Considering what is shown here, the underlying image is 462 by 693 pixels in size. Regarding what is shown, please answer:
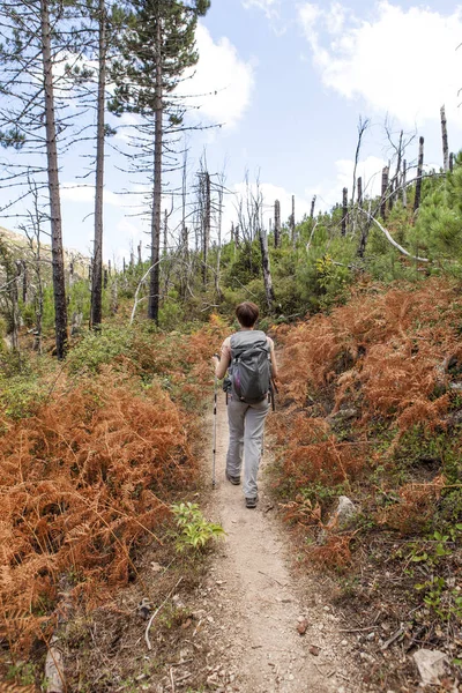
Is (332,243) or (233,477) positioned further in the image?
(332,243)

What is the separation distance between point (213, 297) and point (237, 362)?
15.0 metres

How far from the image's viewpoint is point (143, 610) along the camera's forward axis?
3564mm

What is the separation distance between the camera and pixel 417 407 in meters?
4.62

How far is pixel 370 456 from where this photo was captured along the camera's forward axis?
15.9 feet

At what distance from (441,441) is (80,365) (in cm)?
708

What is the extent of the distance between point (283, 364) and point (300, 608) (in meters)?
6.18

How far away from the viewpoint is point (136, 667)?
120 inches

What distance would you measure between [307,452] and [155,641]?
2.64 meters

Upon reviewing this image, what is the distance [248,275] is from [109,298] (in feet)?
33.2

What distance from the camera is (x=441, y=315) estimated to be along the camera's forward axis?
20.3 ft

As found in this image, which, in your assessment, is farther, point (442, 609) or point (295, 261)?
point (295, 261)

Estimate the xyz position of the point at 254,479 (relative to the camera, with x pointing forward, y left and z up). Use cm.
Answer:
(496, -29, -162)

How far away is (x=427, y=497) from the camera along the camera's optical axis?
3777 mm

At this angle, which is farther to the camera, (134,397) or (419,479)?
(134,397)

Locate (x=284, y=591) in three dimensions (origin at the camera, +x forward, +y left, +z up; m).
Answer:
(3.66, -0.48, -2.20)

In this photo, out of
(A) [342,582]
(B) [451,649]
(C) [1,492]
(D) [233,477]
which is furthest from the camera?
(D) [233,477]

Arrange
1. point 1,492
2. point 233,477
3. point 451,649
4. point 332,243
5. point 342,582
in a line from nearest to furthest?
point 451,649, point 342,582, point 1,492, point 233,477, point 332,243

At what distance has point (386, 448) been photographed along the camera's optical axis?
4809 millimetres

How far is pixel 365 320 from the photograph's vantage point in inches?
299

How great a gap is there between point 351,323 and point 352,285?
3641 mm

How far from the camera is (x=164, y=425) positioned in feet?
19.5

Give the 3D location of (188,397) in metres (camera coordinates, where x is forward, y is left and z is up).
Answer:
(8.55, 0.88, -1.08)
